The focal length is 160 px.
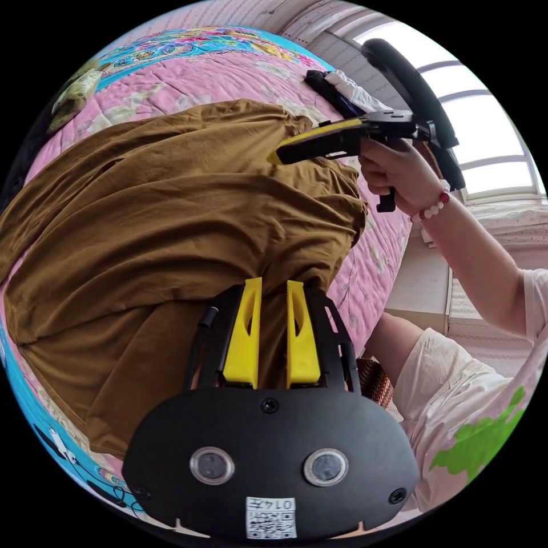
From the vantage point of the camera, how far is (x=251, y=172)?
0.183m

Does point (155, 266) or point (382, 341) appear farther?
point (382, 341)

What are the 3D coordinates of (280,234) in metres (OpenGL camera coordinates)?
(0.006, 0.053, -0.186)

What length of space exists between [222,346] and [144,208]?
15.8cm

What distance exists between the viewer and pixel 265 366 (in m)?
0.166

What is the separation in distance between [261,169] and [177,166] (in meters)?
0.110

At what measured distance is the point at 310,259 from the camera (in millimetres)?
189

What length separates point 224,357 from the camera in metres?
0.067

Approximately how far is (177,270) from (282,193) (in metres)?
0.158

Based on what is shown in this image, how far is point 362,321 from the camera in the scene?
0.909ft

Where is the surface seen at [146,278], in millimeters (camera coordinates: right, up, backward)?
(-117, 1, -117)

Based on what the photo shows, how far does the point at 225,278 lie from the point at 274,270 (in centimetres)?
5.6

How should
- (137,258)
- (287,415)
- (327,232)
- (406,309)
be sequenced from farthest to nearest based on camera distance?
1. (406,309)
2. (327,232)
3. (137,258)
4. (287,415)

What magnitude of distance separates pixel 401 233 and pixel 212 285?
1.730ft

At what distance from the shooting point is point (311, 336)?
78 millimetres

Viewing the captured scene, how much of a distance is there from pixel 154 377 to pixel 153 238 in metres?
0.138

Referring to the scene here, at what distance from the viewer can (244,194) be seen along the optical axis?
0.175 meters

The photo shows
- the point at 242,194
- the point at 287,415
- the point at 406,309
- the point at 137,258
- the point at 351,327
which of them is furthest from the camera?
the point at 406,309

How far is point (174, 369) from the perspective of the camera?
125 millimetres

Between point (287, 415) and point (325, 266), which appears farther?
point (325, 266)

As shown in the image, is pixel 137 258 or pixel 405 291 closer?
pixel 137 258

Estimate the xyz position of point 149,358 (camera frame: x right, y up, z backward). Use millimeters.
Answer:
(-121, -76, -114)

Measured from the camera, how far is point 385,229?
1.100 feet
